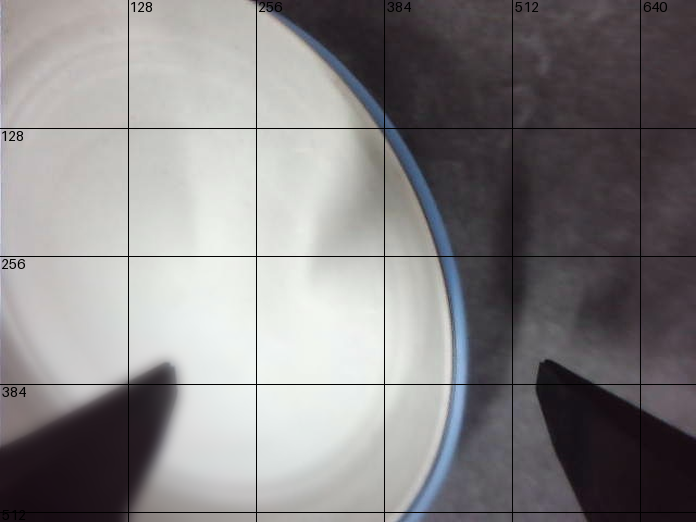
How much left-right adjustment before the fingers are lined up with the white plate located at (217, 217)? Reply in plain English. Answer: In the left-right direction, the white plate located at (217, 217) is displaced from the claw by 5.1 cm to the left.
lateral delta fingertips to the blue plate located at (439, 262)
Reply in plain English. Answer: The lateral offset of the blue plate located at (439, 262) from the gripper fingertips is 2.3 cm to the right.
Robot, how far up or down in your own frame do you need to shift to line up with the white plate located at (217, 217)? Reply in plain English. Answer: In the gripper's frame, the white plate located at (217, 217) sits relative to its pointing line, up or down, at 2.2 cm up.
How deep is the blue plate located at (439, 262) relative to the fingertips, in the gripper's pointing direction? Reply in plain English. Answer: The forward offset of the blue plate located at (439, 262) from the gripper's fingertips along the gripper's pointing direction is 2.7 cm.
